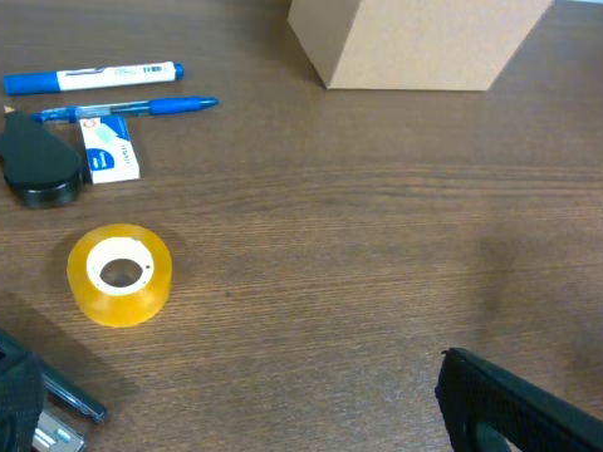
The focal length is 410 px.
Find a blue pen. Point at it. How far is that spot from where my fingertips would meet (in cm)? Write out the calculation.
Where the fingertips would meet: at (241, 371), depth ≈ 9.5 cm
Blue pen: at (173, 106), depth ≈ 32.1 cm
Ahead = object depth − fingertip depth = 32.1 − 9.5 = 22.6 cm
Right of the fingertips ≈ -5.6 cm
Down from the fingertips ≈ -12.9 cm
Straight-line distance = √(ahead² + right² + down²) = √(22.6² + (-5.6)² + (-12.9)²) = 26.6 cm
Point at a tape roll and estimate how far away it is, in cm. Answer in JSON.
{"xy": [117, 306], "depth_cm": 20.7}
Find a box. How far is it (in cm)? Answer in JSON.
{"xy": [383, 44], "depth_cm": 36.0}
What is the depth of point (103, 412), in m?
0.18
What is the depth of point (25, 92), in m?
0.31
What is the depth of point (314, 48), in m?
0.40
